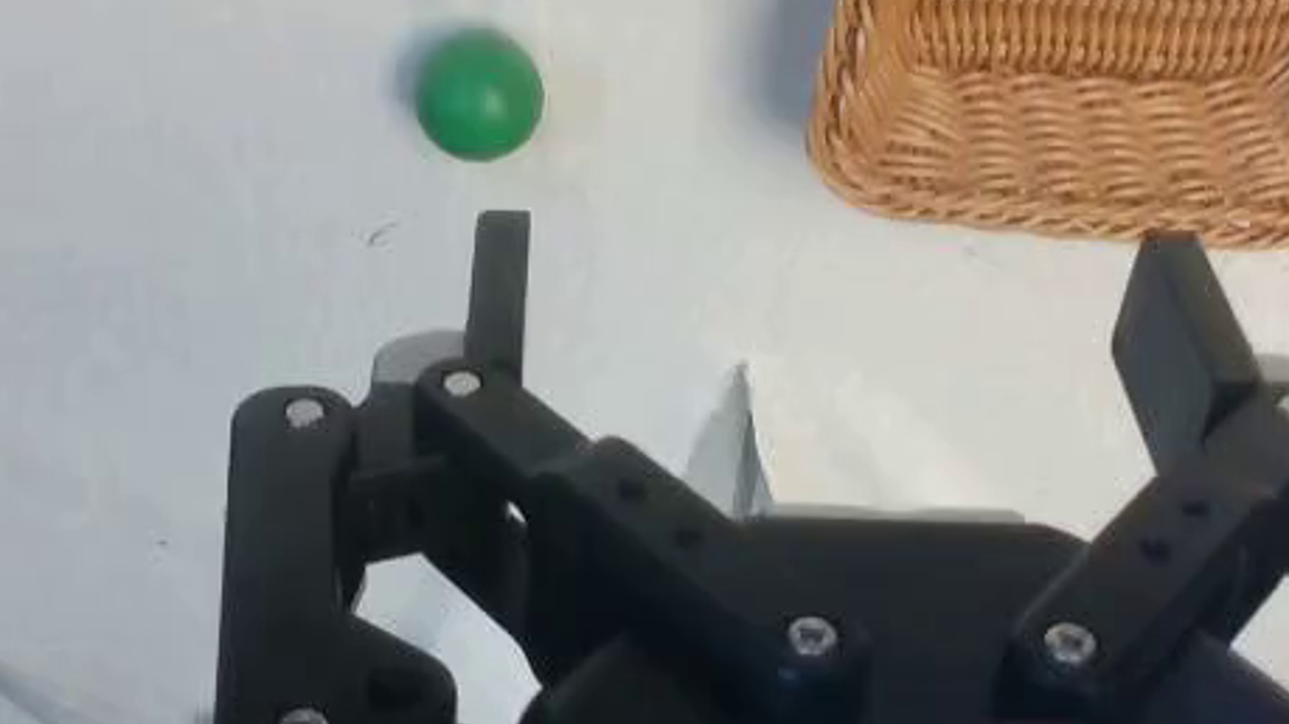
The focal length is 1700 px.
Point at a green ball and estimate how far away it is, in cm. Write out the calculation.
Location: (478, 96)
Opposite edges: (446, 33), (507, 153)
Span in the image = √((507 - 446)² + (153 - 33)²) = 135 px
True span ≈ 4.6 cm
Depth = focal length × true span / span in the image = 1700 × 4.6 / 135 = 57.9 cm
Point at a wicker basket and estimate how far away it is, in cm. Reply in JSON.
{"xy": [1152, 15], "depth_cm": 56.7}
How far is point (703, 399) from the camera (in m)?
0.71
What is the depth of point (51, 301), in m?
0.69
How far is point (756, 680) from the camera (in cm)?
13.4
